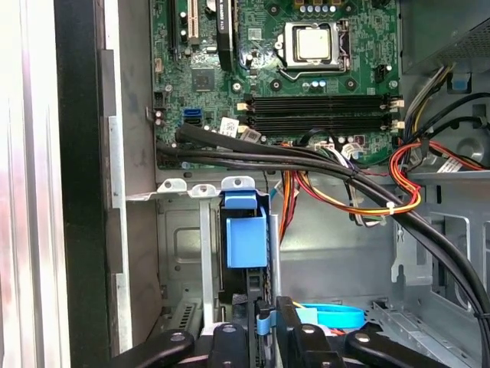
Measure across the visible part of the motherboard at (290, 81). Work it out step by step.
True size ≈ 24.6 cm
Edges: (153, 81), (398, 81)
Apparent size = 398 − 153 = 245 px
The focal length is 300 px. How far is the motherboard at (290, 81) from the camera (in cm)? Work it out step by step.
Distance from the camera = focal length × true size / apparent size = 300 × 24.6 / 245 = 30.1 cm
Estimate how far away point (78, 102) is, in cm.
13.9
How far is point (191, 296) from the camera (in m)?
0.31
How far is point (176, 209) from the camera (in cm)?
31.3
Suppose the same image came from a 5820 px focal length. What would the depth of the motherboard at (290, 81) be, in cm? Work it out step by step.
Distance from the camera = focal length × true size / apparent size = 5820 × 24.6 / 245 = 584.4 cm
